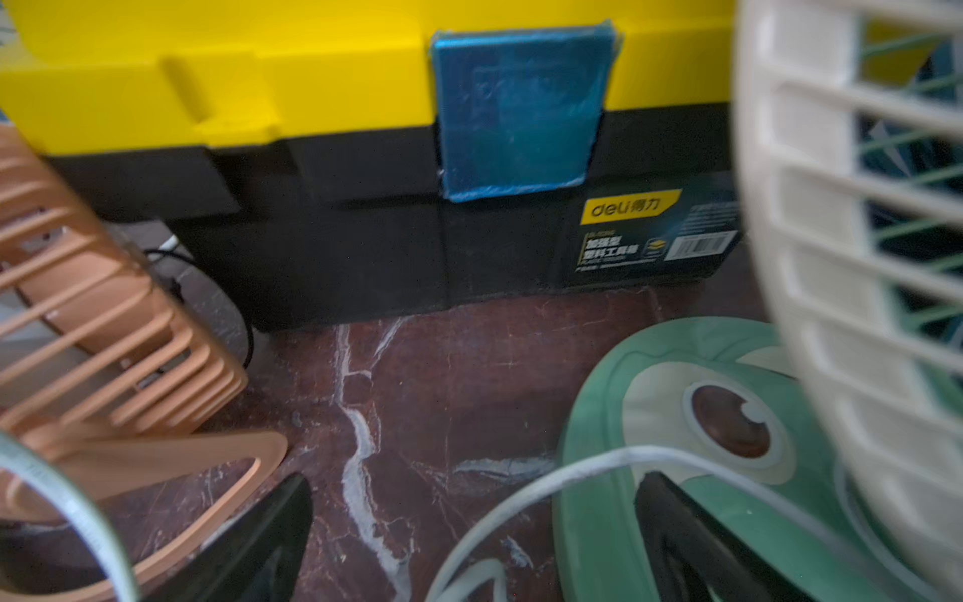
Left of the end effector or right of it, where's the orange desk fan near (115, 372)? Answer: left
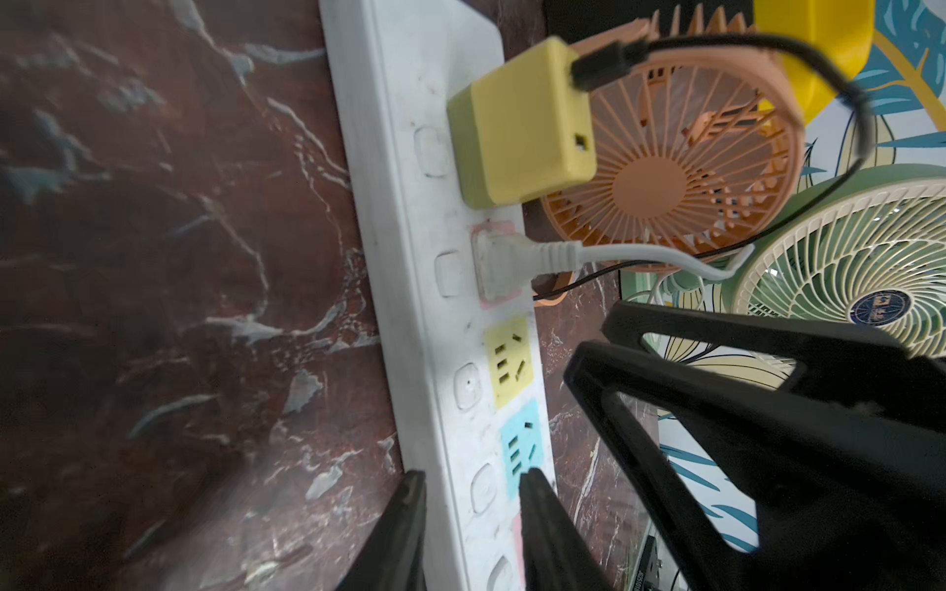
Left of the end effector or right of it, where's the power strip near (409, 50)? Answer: left
